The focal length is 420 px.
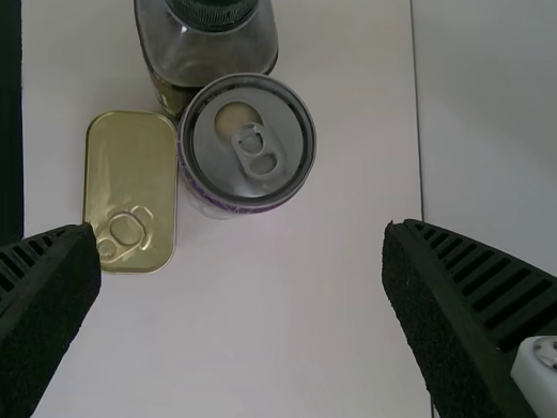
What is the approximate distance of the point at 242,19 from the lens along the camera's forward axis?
169mm

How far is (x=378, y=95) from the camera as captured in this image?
34.2cm

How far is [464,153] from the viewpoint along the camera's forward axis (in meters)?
0.299

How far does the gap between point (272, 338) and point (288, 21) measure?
245 mm

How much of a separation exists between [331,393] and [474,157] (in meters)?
0.203

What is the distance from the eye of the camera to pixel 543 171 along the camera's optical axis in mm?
233

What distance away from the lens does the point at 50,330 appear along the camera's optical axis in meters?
0.087

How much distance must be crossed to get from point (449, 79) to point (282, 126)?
197 mm

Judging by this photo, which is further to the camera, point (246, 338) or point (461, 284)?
point (246, 338)

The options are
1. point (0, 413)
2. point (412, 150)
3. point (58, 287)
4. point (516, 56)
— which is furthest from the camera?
point (412, 150)

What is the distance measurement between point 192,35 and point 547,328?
0.163m

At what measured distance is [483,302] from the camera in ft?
0.264

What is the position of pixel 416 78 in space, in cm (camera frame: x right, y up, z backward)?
(11.6, 10.9, -35.3)

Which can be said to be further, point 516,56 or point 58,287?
point 516,56

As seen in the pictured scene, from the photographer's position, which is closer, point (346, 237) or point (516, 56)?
point (516, 56)

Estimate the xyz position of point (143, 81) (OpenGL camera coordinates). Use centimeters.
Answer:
(-9.9, 9.3, -30.5)

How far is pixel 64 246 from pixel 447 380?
87 millimetres

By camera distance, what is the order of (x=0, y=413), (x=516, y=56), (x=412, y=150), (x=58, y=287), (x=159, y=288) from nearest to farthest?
(x=0, y=413) → (x=58, y=287) → (x=516, y=56) → (x=159, y=288) → (x=412, y=150)

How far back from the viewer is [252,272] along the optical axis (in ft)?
1.034

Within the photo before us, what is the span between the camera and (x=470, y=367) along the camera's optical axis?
6.8 centimetres

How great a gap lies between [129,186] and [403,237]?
0.195 meters

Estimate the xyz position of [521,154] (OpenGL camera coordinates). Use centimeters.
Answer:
(14.3, 3.2, -24.9)

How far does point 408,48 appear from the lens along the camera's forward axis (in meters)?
0.349
